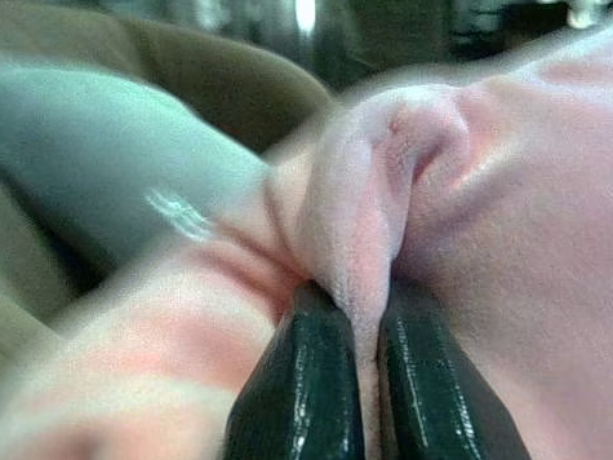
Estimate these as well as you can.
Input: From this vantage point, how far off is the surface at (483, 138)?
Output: 105 millimetres
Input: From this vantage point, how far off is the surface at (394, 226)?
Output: 94 millimetres
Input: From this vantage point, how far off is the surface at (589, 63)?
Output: 129 millimetres
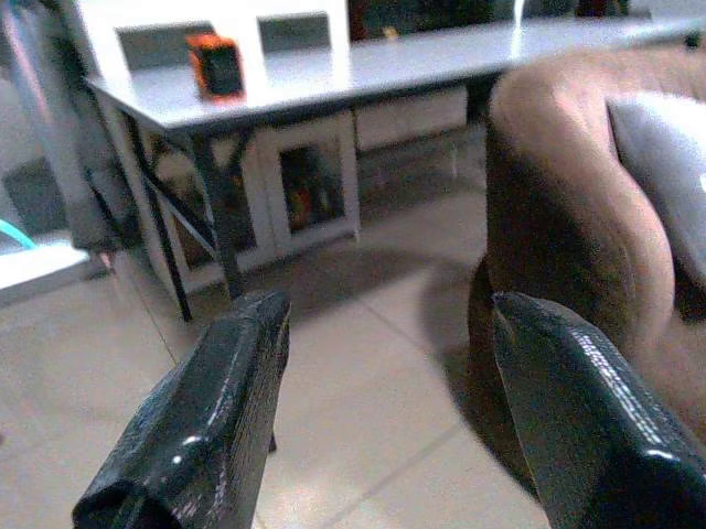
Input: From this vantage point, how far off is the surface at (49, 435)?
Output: 982 millimetres
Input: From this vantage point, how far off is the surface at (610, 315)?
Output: 580 millimetres
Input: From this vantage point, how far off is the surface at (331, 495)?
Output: 867 millimetres
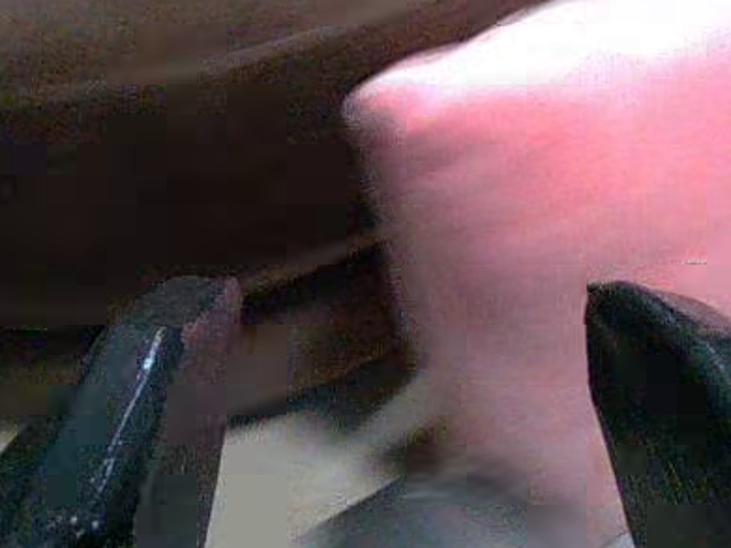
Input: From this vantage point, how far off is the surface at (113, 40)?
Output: 269 millimetres
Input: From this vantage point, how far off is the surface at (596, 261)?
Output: 304 millimetres
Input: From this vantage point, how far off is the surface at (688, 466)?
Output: 77 millimetres
